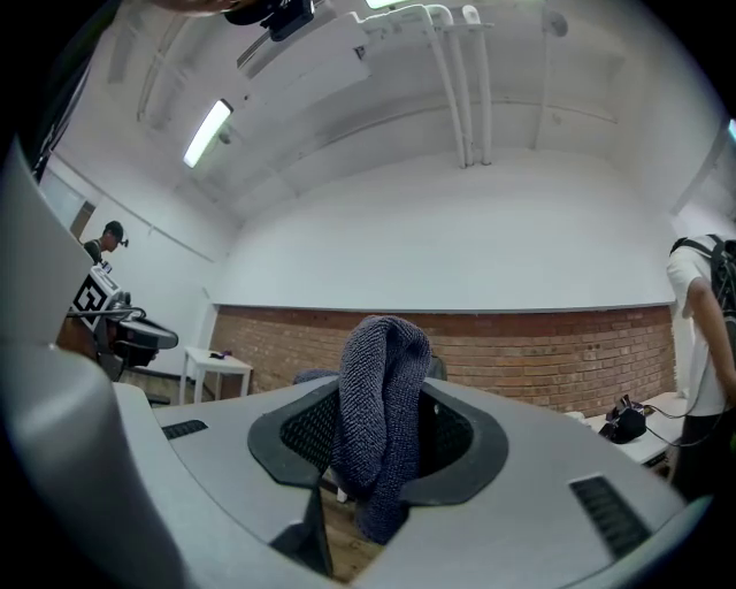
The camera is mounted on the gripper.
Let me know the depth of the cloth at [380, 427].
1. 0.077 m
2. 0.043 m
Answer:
1
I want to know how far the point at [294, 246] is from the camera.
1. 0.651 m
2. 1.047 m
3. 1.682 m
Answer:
3
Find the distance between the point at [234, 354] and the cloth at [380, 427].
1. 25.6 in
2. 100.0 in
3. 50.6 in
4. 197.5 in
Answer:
2
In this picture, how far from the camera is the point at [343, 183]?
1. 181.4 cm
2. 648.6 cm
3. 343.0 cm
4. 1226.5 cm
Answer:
1
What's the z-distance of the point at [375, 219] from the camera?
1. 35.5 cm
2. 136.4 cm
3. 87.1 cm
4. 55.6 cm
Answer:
2
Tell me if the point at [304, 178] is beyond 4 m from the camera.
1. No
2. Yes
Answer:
1
